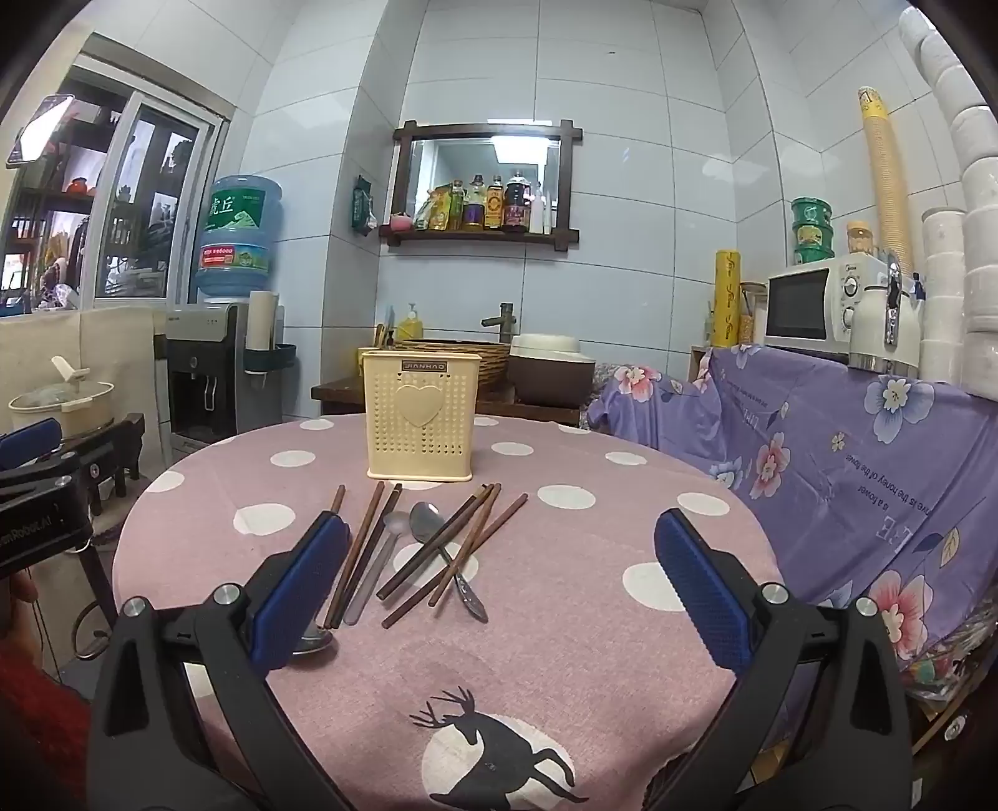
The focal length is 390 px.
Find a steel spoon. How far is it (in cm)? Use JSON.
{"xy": [424, 519], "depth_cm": 33.6}
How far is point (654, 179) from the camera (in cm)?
126.5
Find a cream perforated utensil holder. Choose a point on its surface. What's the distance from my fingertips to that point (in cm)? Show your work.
Where the fingertips would meet: at (501, 509), depth ≈ 12.9 cm
Cream perforated utensil holder: at (417, 395), depth ≈ 44.0 cm
Ahead = object depth - fingertip depth = 44.0 - 12.9 = 31.1 cm
Right of the fingertips ≈ -9.5 cm
Down from the fingertips ≈ -4.5 cm
Total distance = √(ahead² + right² + down²) = √(31.1² + (-9.5)² + (-4.5)²) = 32.8 cm
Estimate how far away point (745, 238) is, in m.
1.196
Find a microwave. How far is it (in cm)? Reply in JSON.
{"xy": [812, 299], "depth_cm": 72.2}
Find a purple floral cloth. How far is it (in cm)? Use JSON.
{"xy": [756, 415], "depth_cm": 83.7}
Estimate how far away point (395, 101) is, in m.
1.217
